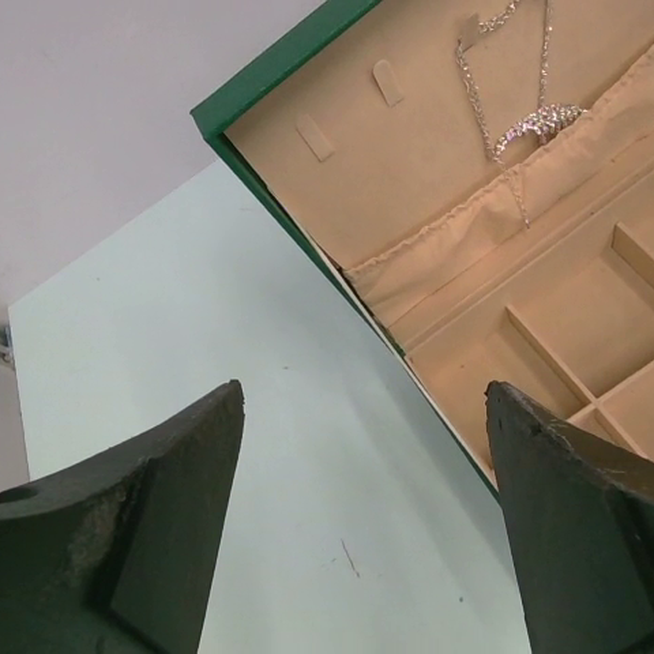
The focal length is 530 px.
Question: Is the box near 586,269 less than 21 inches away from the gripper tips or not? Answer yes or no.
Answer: yes

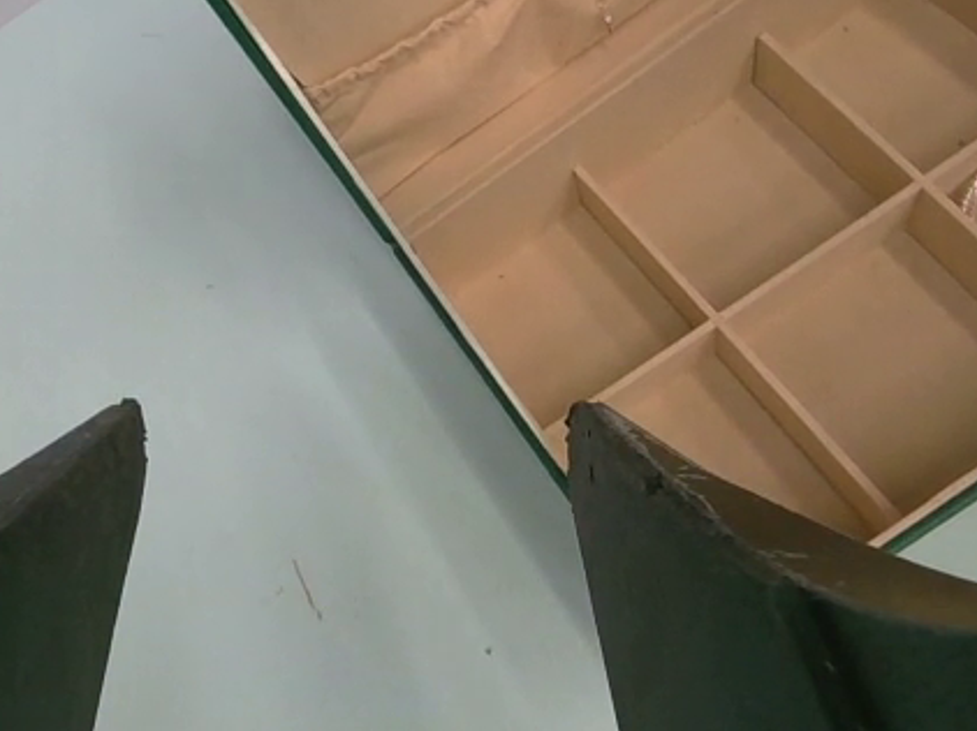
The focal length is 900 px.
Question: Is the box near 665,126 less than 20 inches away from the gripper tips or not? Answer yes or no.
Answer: yes

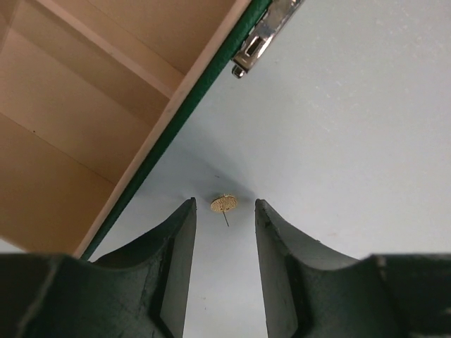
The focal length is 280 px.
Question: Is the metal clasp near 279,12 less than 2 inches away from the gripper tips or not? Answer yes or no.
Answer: no

